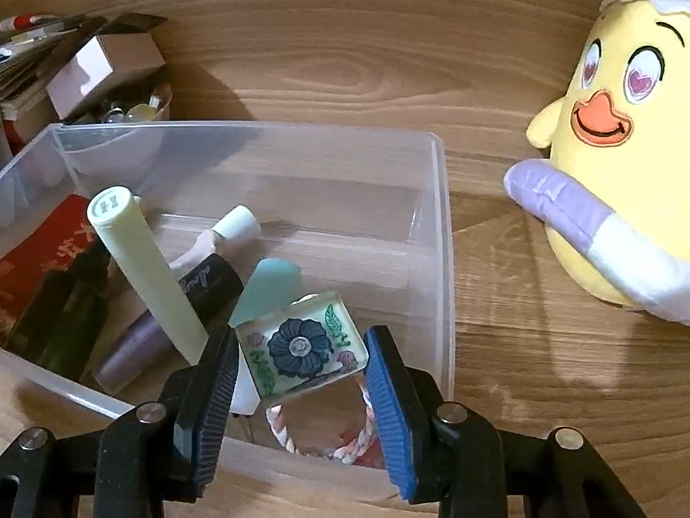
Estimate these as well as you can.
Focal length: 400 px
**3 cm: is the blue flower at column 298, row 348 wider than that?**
No

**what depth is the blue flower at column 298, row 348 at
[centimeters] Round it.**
12

